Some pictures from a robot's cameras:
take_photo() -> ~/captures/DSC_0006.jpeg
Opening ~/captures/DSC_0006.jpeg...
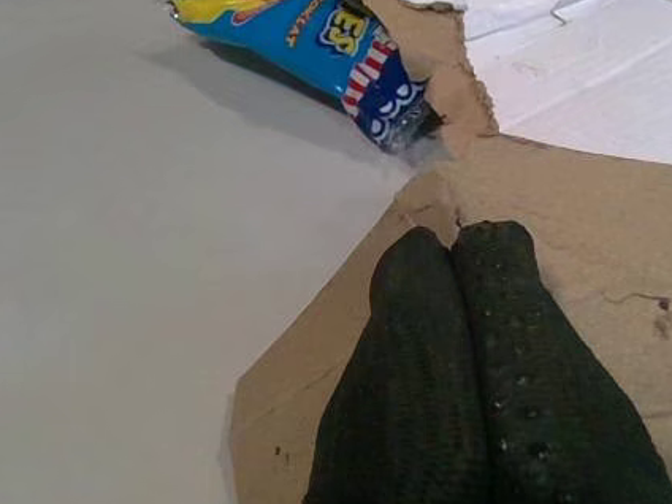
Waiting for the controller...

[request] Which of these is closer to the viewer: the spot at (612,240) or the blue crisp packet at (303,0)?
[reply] The spot at (612,240).
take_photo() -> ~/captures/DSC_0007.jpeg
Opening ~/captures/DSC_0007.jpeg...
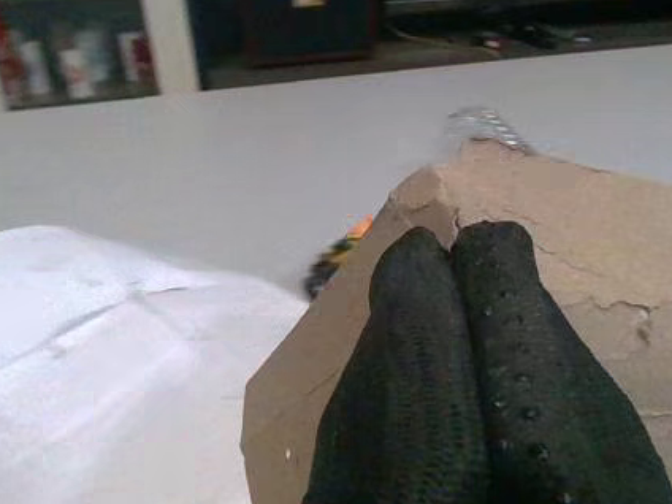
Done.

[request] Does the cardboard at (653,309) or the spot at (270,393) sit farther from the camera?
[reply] The spot at (270,393).
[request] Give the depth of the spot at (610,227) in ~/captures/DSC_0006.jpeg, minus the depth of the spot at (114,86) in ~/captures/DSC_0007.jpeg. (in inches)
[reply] -38.1 in.
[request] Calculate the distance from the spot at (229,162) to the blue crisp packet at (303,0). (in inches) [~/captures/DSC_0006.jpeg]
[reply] 2.7 in.
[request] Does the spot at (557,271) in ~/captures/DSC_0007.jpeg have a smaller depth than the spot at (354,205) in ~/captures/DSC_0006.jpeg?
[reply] Yes.
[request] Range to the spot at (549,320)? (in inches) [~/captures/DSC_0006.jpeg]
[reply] 2.8 in.
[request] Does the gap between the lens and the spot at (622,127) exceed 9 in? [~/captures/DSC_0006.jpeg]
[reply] No.
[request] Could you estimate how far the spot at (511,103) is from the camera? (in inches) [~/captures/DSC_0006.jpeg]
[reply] 7.4 in.
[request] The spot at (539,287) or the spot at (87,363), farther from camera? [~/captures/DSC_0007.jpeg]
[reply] The spot at (87,363).
